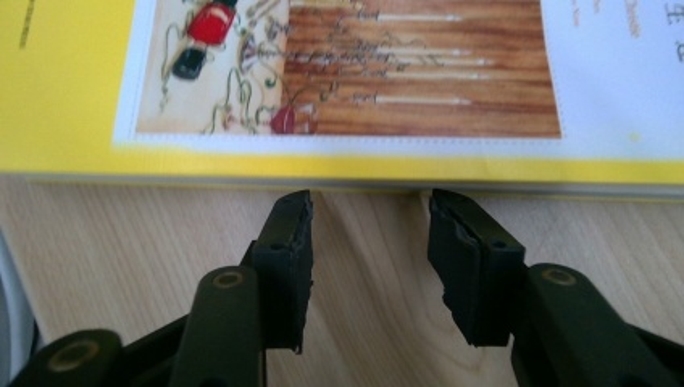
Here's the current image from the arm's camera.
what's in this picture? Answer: two black gripper fingers are reaching toward a yellow-bordered book or booklet with a picture on its cover, lying on a light wooden surface.
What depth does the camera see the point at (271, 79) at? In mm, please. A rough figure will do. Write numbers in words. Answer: One hundred nine millimetres.
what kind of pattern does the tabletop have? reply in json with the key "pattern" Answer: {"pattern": "wood grain"}
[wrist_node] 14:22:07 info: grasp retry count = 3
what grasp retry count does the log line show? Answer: the log shows a grasp retry count of 3.
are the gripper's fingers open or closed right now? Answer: open, with a gap between them
